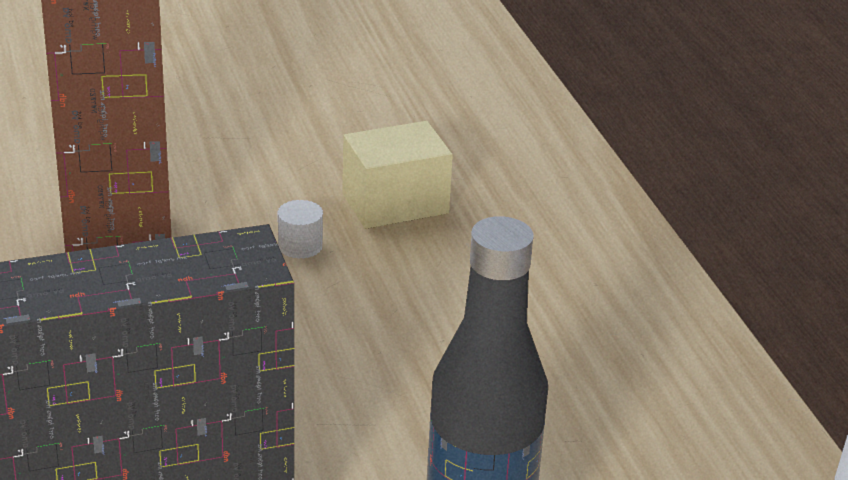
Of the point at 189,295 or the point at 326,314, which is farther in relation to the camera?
the point at 326,314

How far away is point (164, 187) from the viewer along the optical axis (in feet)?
3.74

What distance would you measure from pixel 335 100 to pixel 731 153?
1.36 m

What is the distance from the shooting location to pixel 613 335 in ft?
3.75

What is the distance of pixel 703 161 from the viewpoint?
2.61 metres

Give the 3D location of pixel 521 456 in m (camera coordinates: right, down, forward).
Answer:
(0.050, 0.111, 0.874)

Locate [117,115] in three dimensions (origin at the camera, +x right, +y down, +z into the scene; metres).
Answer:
(-0.199, -0.081, 1.105)

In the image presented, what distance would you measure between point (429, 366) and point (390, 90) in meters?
0.36

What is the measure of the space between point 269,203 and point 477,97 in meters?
0.23

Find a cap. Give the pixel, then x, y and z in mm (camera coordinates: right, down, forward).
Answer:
[300, 229], at (-86, -7, 1187)

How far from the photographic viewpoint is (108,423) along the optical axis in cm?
87.1

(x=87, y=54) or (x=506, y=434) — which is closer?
(x=506, y=434)

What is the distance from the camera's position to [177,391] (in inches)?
34.37

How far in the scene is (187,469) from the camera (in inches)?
35.62

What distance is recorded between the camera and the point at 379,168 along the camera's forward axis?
1208mm

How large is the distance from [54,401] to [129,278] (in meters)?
0.07

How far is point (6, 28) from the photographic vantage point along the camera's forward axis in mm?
1463

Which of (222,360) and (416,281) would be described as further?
(416,281)
